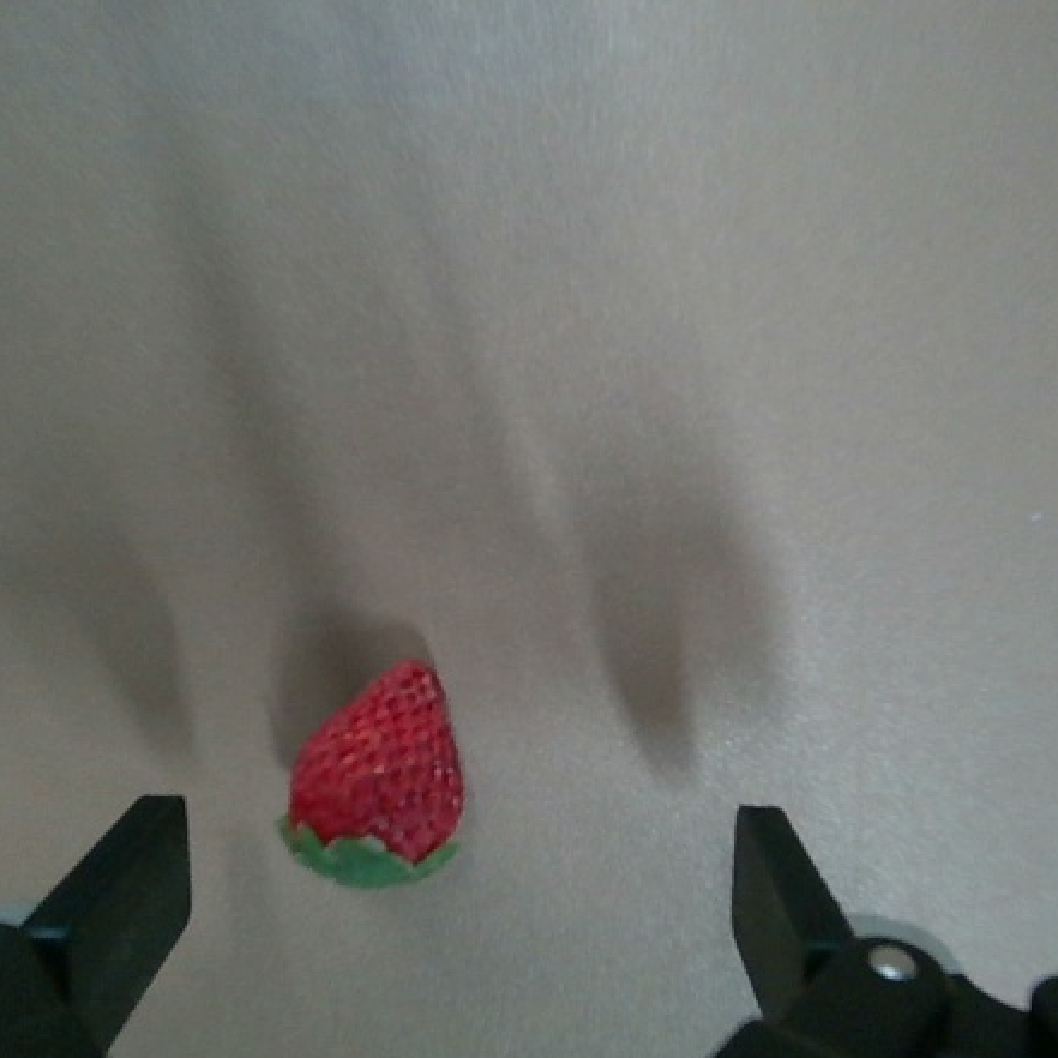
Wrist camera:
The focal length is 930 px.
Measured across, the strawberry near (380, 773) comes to 29 millimeters.
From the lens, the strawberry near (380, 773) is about 150 millimeters away.
